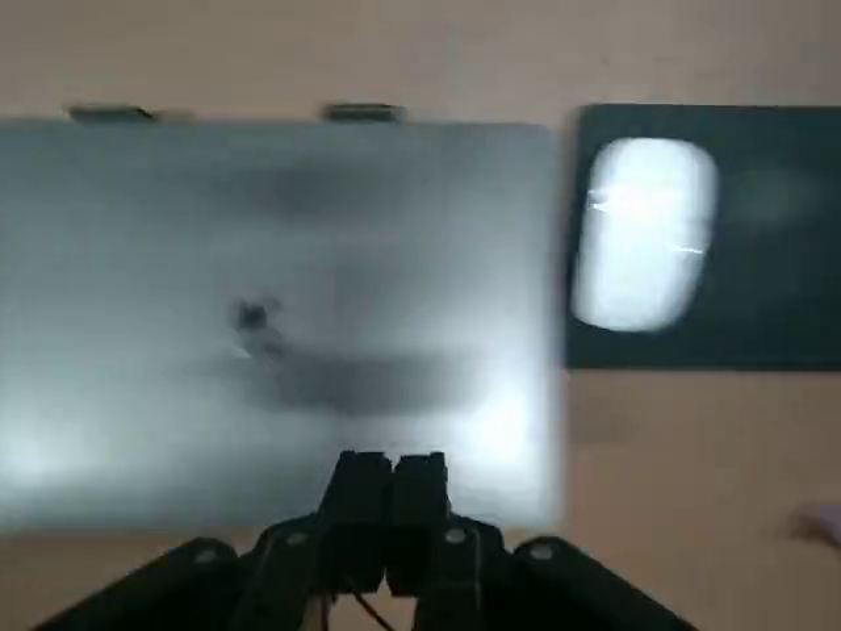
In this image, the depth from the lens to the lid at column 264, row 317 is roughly 26.3 cm.
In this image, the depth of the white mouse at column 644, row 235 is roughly 29.5 cm.
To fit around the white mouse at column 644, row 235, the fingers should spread 7.8 cm.
